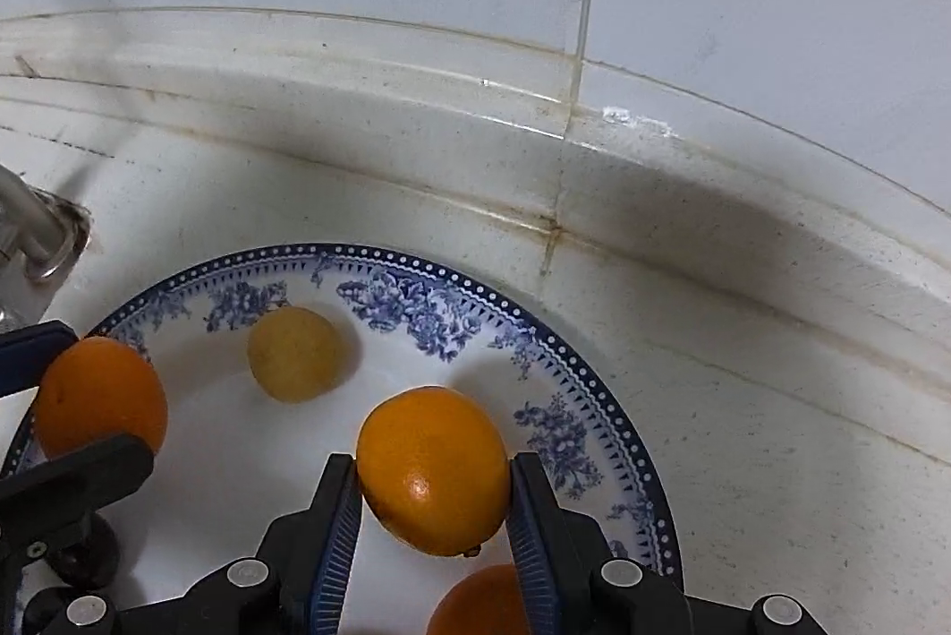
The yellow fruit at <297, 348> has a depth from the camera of 0.15 metres.
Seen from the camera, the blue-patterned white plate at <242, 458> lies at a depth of 0.15 metres.
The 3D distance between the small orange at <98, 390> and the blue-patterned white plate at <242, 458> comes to 0.05 metres.
